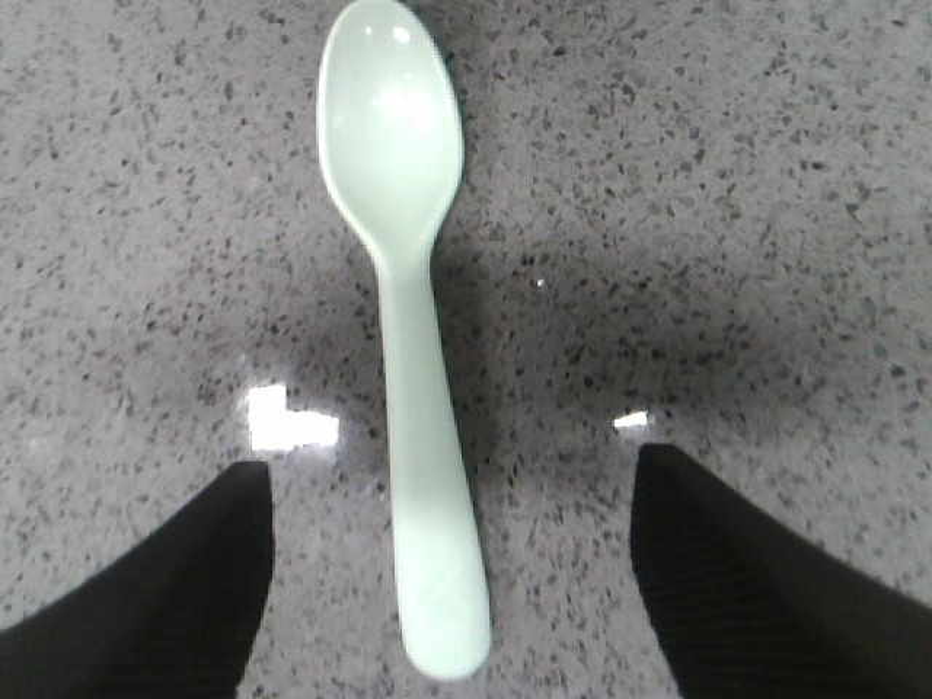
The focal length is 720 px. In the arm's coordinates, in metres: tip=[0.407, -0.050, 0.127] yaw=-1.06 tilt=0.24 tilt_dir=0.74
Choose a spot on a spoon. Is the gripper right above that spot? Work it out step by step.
Spoon: at (389, 134)
Going straight down, the gripper lands at: (458, 418)
Gap right in the picture ≈ -0.016 m
Gap up in the picture ≈ 0.063 m
Picture right, in the arm's axes = (cos(yaw), sin(yaw)) = (cos(-1.06), sin(-1.06)) = (0.489, -0.872)
Picture up, in the arm's axes = (-sin(yaw), cos(yaw)) = (0.872, 0.489)
Move = gap right * picture right + gap up * picture up = -0.016 * (0.489, -0.872) + 0.063 * (0.872, 0.489) = (0.047, 0.045) m
Target = tip + move = (0.407, -0.050) + (0.047, 0.045) = (0.454, -0.005) m
Length of the move = sqrt(0.047^2 + 0.045^2) = 0.065 m
Lined up (within 0.02 m)? 0.065 >= 0.02, so no
